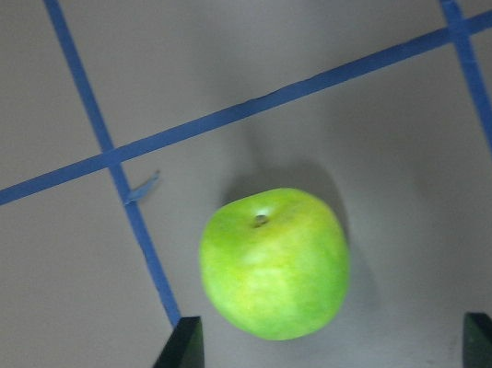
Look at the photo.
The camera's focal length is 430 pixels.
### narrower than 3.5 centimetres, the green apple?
No.

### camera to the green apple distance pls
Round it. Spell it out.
Twenty-two centimetres.

